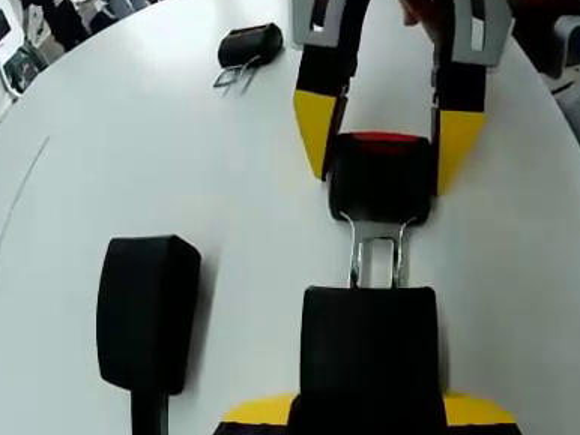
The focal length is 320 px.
- pixel column 108, row 330 distance from lens: 130 mm
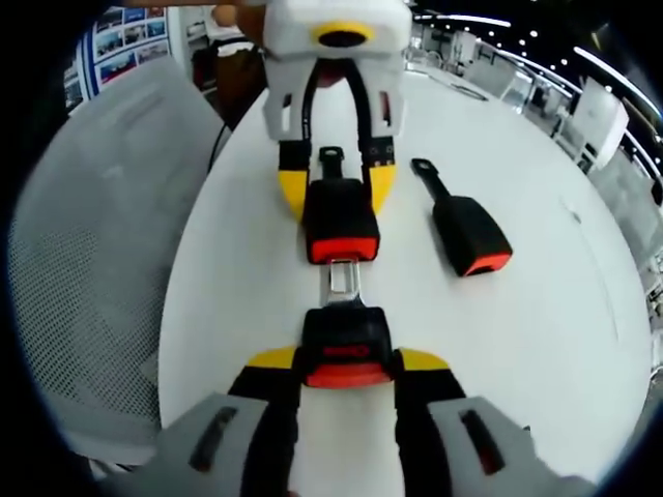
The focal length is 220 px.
- pixel column 466, row 165 distance from lens: 252 mm
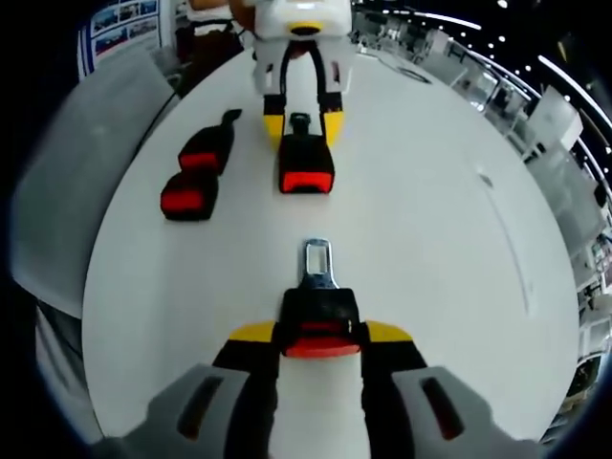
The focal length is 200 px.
- pixel column 391, row 223 distance from lens: 195 mm
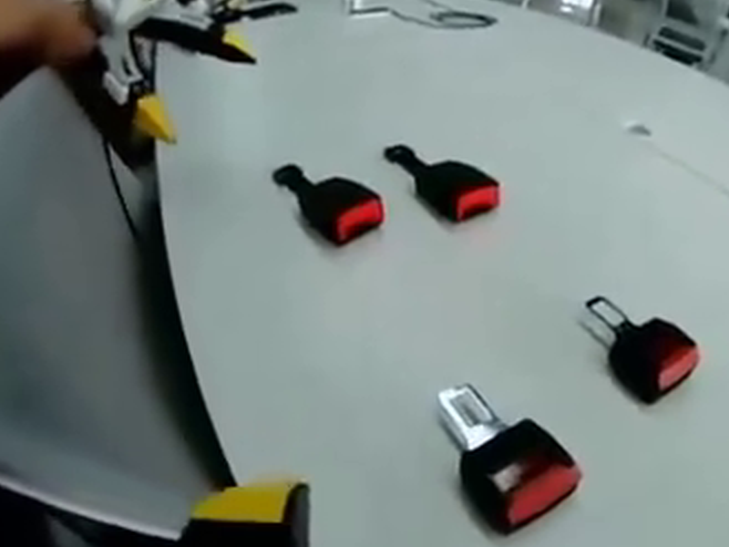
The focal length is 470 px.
- pixel column 495, row 7 distance from lens: 1311 mm
